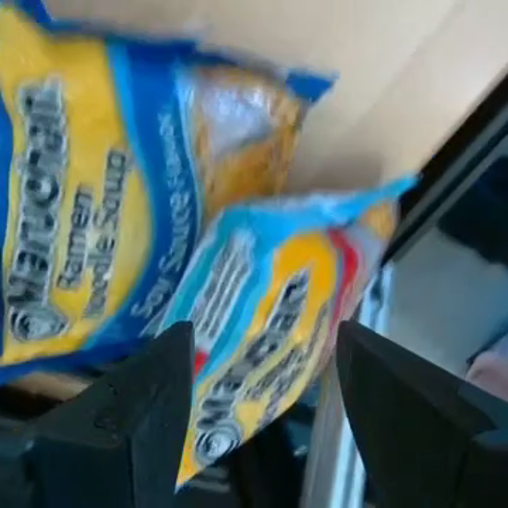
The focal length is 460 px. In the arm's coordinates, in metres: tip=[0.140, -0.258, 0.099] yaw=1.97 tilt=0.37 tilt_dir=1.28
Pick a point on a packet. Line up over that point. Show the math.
Packet: pixel (140, 129)
Spot straight below the gripper: (212, 242)
Offset right in the image ≈ -0.017 m
Offset up in the image ≈ 0.032 m
Image right, in the arm's axes = (cos(yaw), sin(yaw)) = (cos(1.97), sin(1.97)) = (-0.389, 0.921)
Image up, in the arm's axes = (-sin(yaw), cos(yaw)) = (-0.921, -0.389)
Move = offset right · image right + offset up · image up = -0.017 · (-0.389, 0.921) + 0.032 · (-0.921, -0.389) = (-0.023, -0.028) m
Goal = tip + move = (0.140, -0.258) + (-0.023, -0.028) = (0.117, -0.286) m
Distance to move = √((-0.023)² + (-0.028)²) = 0.036 m
Lined up already (within 0.02 m)? 0.036 ≥ 0.02, so no
